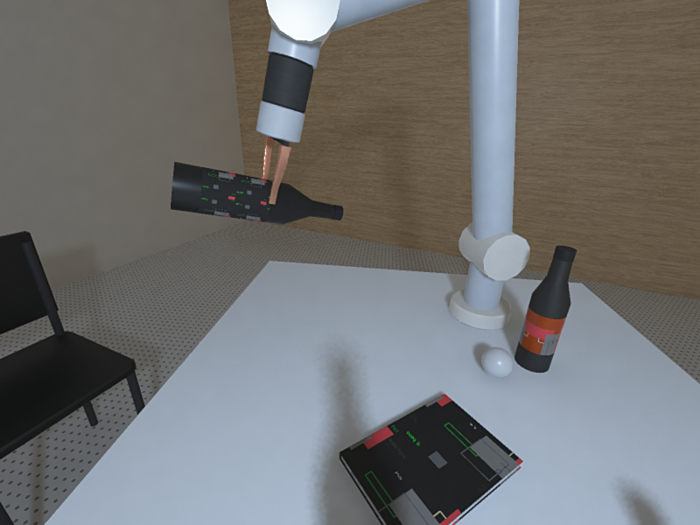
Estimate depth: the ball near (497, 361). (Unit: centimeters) 56.8 centimetres.
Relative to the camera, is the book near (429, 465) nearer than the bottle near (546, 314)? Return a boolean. True
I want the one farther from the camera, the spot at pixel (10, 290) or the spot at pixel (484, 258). The spot at pixel (10, 290).
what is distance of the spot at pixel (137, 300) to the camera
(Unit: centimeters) 234.1 centimetres.
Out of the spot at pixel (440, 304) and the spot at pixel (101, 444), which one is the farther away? The spot at pixel (101, 444).
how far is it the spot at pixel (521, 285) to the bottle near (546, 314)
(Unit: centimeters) 39.7 centimetres.
